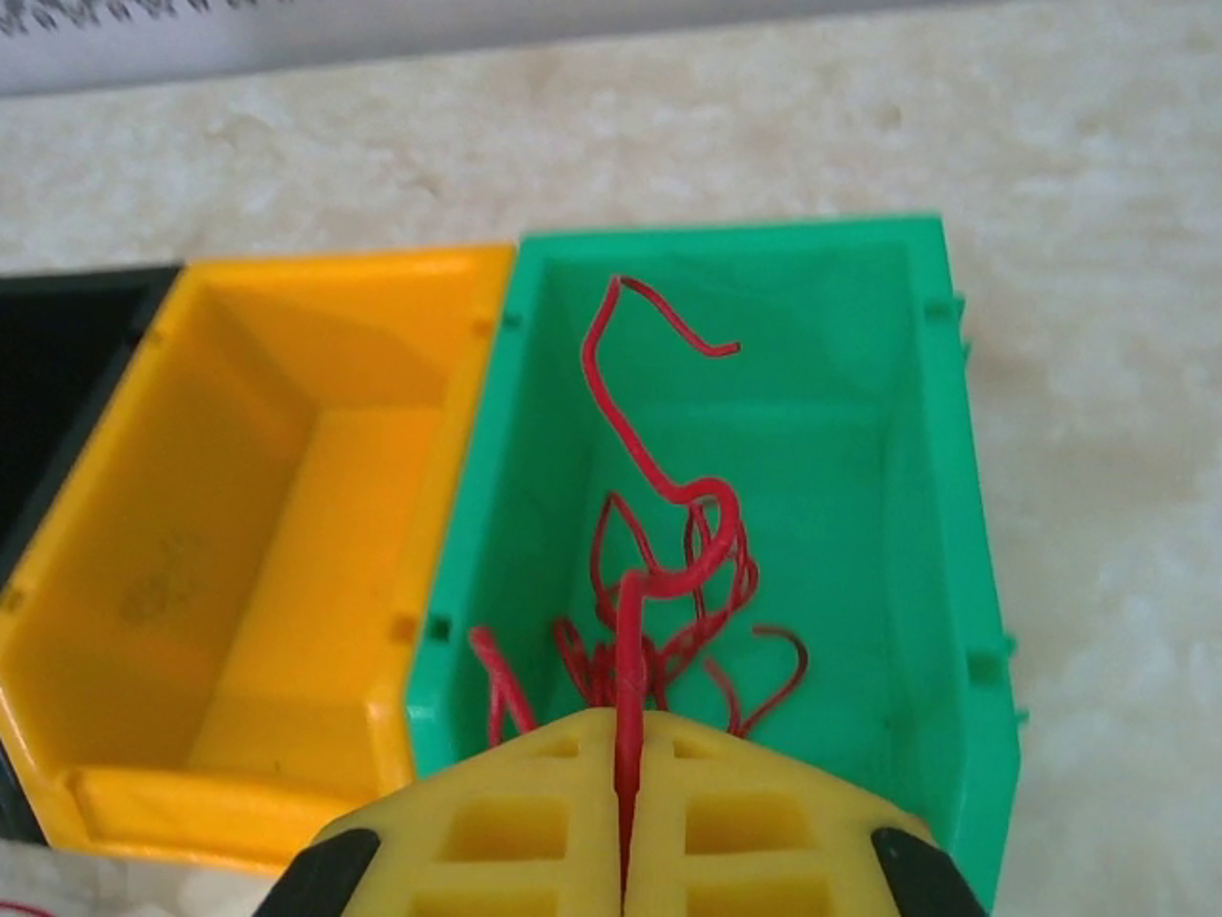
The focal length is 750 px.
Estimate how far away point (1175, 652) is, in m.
0.206
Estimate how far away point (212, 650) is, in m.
0.257
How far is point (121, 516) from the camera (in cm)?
22.9
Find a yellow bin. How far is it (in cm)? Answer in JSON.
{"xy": [214, 597], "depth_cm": 26.1}
